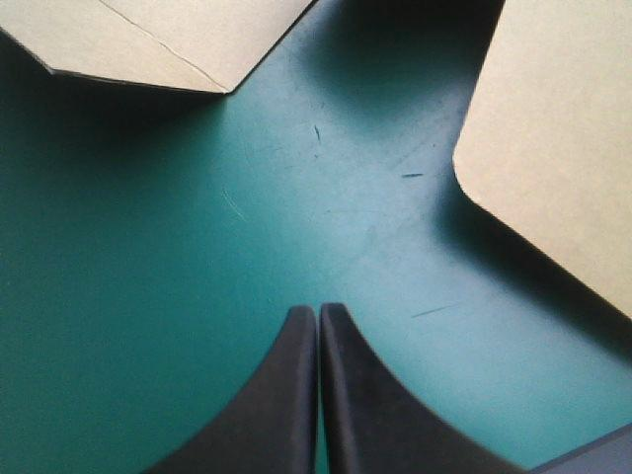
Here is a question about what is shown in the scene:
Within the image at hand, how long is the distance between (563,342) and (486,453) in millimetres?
163

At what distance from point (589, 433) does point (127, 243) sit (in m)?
0.21

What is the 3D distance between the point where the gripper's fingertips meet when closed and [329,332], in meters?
0.02

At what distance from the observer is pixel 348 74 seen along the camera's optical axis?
248 mm

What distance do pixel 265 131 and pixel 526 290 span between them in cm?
14.1

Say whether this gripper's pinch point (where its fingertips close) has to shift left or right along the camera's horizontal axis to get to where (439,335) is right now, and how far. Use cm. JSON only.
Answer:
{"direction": "right", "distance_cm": 5.2}

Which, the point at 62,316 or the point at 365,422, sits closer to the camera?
the point at 365,422

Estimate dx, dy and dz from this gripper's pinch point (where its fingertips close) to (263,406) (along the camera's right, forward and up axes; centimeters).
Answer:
(-0.9, -4.5, 0.2)

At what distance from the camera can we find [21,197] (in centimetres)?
25.0

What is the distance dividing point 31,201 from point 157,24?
4.53 inches

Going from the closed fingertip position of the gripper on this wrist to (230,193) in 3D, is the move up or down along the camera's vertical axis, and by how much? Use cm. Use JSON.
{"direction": "up", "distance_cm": 4.1}

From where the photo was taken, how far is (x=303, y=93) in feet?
0.81

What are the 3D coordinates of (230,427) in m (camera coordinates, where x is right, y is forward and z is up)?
(-0.012, 0.070, -0.030)

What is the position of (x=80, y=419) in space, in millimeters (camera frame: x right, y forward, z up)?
(-101, 215, -90)

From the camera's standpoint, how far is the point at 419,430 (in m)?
0.07

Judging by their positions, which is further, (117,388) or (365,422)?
(117,388)

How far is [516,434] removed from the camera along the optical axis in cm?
19.3

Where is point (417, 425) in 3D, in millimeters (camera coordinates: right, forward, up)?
(15, 69, -30)

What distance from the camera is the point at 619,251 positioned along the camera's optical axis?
18.2 cm

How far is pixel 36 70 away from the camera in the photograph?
0.893 ft

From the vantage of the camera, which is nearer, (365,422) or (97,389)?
(365,422)

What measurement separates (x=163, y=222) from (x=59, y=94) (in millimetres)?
98

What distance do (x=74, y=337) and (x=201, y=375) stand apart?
2.50 inches

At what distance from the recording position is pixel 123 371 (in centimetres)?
21.8

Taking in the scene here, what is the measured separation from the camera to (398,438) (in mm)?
65
